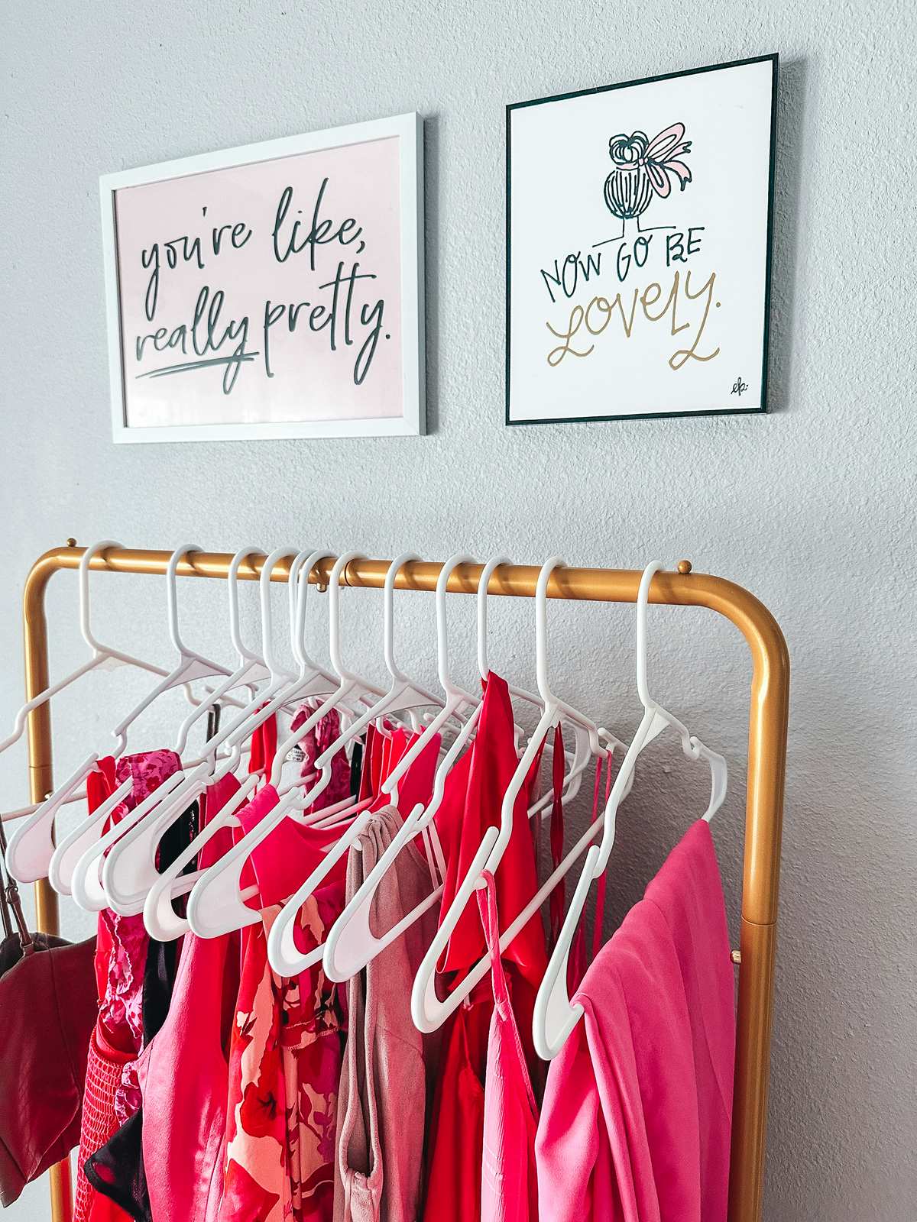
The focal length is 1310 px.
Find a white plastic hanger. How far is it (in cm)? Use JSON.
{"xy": [598, 855], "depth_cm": 78.1}
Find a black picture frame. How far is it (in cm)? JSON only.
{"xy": [768, 238], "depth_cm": 97.6}
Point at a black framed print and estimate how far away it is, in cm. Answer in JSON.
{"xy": [642, 246], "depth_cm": 102.6}
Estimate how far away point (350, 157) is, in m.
1.14
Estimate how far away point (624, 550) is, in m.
1.08
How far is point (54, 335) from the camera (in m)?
1.38
